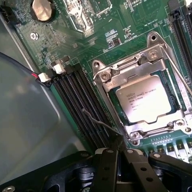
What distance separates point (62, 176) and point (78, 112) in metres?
0.10

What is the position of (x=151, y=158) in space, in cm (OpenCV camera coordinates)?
(3.6, 4.0, 9.9)

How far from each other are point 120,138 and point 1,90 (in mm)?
110

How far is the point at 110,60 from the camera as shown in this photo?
15.0 cm

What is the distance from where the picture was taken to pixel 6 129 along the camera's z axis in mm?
125

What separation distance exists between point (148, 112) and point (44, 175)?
104 mm

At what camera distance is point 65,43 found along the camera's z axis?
15.6cm

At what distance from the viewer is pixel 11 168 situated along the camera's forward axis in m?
0.12

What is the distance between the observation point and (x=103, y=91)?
159mm

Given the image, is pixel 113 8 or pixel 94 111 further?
pixel 94 111

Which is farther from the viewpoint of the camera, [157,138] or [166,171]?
[157,138]

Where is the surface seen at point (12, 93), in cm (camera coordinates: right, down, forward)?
(-7.3, -0.2, 14.1)

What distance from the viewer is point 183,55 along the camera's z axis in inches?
4.98

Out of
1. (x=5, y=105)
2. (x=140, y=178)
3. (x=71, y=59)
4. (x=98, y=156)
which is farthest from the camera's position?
(x=71, y=59)

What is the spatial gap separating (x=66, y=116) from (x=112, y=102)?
62mm

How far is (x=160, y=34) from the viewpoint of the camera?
0.13 metres

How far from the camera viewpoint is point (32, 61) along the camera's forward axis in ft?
0.57
